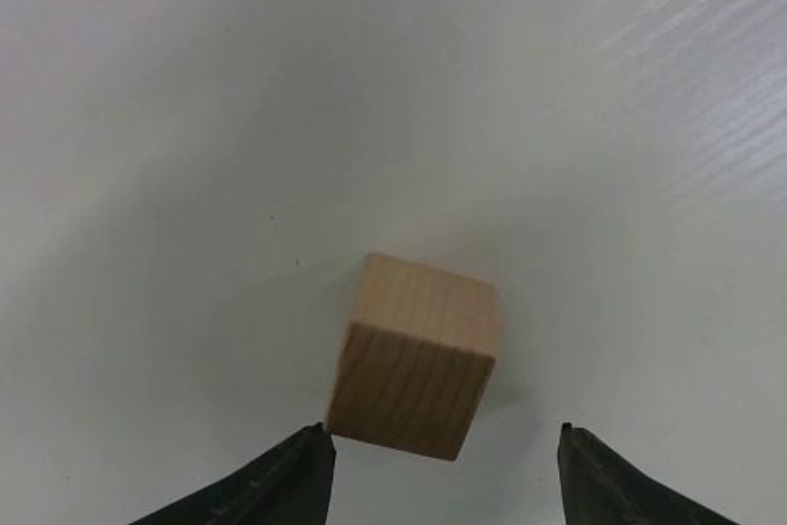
teleop check: sideways distance from claw to the small tan cube at x=420, y=350 (centimetres)? Just the number. Count right as positive. -> -0.3
